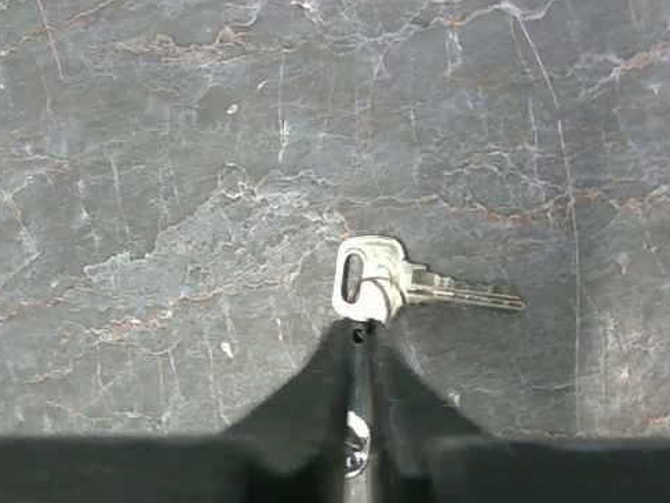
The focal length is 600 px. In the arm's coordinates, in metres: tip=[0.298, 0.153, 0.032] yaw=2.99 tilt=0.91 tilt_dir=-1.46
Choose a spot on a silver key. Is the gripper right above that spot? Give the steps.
Silver key: at (385, 283)
Where the gripper would land: (383, 322)
Error right in the image ≈ 0.000 m
Error up in the image ≈ 0.011 m
Image right, in the arm's axes = (cos(yaw), sin(yaw)) = (cos(2.99), sin(2.99)) = (-0.989, 0.151)
Image up, in the arm's axes = (-sin(yaw), cos(yaw)) = (-0.151, -0.989)
Move = error right × image right + error up × image up = 0.000 × (-0.989, 0.151) + 0.011 × (-0.151, -0.989) = (-0.002, -0.011) m
Goal = tip + move = (0.298, 0.153) + (-0.002, -0.011) = (0.296, 0.142) m
Distance to move = √((-0.002)² + (-0.011)²) = 0.011 m
Lined up (within 0.02 m)? 0.011 < 0.02, so yes
